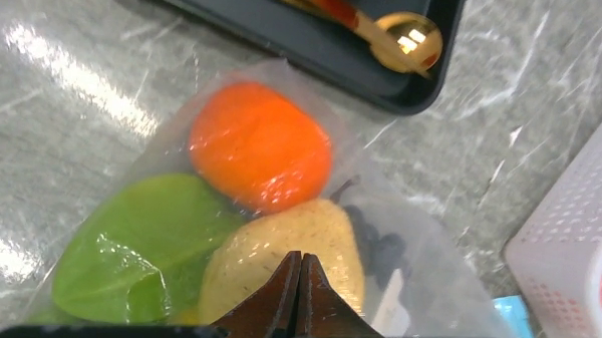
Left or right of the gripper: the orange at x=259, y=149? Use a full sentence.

To line up with the orange at x=259, y=149, the gripper must shift left.

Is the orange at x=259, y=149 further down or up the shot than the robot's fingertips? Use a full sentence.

In the shot, the orange at x=259, y=149 appears further up.

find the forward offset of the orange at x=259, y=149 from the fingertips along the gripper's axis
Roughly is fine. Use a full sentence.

The axial distance from the jaws to the orange at x=259, y=149 is 0.06 m.

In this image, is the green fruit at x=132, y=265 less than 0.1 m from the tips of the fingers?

yes

